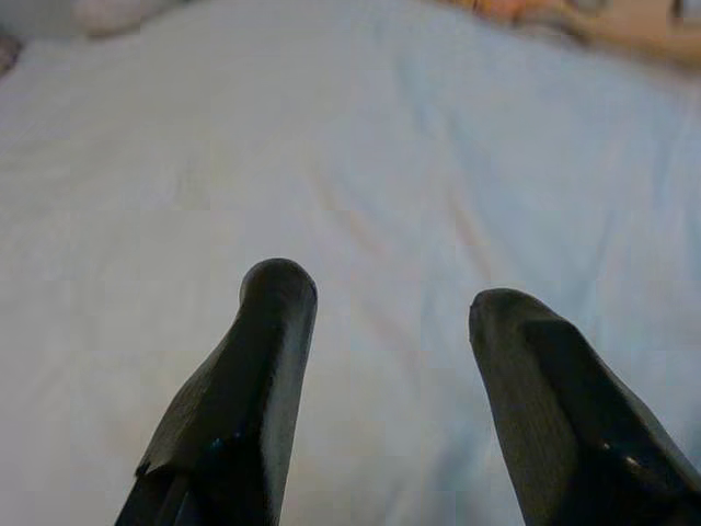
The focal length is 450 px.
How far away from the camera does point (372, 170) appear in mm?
344

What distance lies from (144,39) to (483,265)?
0.847 metres

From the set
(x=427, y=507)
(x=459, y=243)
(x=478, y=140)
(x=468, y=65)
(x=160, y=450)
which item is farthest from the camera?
(x=468, y=65)

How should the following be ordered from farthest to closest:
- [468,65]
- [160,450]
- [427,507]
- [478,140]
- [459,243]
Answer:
[468,65], [478,140], [459,243], [427,507], [160,450]

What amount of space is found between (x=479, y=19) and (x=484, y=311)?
1.554 feet

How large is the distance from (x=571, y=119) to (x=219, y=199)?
28.0cm

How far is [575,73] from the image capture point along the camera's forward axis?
35.8 cm

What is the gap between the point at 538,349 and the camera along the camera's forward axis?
7.2 centimetres

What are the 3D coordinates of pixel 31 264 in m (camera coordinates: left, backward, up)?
(0.275, -0.380, 0.001)

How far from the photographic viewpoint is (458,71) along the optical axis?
1.349ft

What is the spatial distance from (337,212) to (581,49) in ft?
0.845

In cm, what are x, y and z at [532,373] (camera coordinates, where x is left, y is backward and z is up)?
(-2.9, -7.1, -1.7)

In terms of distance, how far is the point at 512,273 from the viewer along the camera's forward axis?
0.255 meters

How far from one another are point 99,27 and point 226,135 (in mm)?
720

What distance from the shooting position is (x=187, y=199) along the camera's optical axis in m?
0.387

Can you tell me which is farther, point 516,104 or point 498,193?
point 516,104

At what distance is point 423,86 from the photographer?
1.345 ft

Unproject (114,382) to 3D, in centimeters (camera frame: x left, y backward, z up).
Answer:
(14.7, -27.5, -7.3)

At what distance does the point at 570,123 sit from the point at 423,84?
0.476 ft

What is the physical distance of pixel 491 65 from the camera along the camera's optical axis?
403 millimetres

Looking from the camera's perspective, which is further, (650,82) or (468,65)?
(468,65)

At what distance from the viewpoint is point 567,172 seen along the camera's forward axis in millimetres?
289

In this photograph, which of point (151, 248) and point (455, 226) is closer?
point (455, 226)
